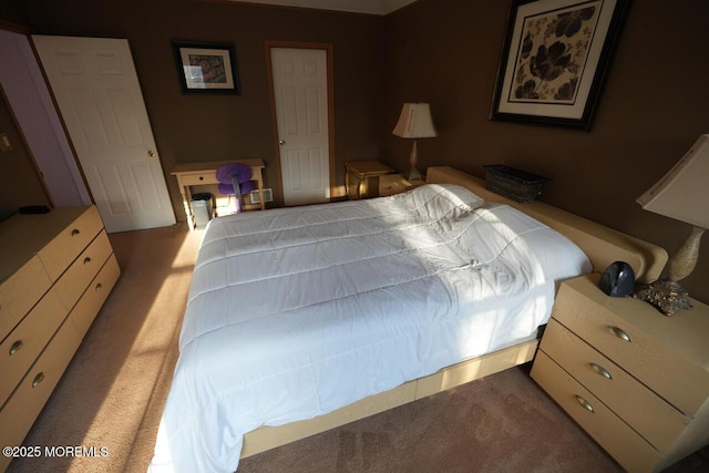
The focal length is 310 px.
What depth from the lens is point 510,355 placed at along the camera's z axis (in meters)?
1.66

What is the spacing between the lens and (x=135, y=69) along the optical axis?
3064mm

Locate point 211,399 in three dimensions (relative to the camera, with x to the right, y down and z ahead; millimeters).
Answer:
(-521, 591, 1128)

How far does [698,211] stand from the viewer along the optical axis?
1.05 m

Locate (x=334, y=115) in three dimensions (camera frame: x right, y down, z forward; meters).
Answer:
(-0.26, -1.53, 3.95)

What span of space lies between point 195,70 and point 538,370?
3.98 metres

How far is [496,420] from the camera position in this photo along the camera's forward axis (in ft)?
5.17

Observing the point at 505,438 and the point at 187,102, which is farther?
the point at 187,102

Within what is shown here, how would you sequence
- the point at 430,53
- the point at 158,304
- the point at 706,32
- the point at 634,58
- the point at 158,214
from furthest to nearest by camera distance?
the point at 158,214
the point at 430,53
the point at 158,304
the point at 634,58
the point at 706,32

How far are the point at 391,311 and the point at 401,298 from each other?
0.09m

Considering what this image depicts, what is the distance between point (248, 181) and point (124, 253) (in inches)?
55.2

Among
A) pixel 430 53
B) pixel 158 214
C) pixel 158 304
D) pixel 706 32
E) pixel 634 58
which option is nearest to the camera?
pixel 706 32

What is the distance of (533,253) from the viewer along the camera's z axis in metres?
1.57

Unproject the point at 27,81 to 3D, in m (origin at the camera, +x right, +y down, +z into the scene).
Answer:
(-3.03, -1.43, 2.87)

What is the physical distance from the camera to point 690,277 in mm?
1415

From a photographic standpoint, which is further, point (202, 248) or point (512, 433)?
point (202, 248)

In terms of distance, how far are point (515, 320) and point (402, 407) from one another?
0.74 metres

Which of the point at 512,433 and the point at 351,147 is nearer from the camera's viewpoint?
the point at 512,433

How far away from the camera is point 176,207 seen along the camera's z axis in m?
3.68

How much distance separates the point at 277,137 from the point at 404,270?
2869mm

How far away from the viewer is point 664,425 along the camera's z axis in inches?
46.1

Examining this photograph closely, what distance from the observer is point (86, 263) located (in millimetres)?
2129

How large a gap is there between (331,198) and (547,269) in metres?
3.22
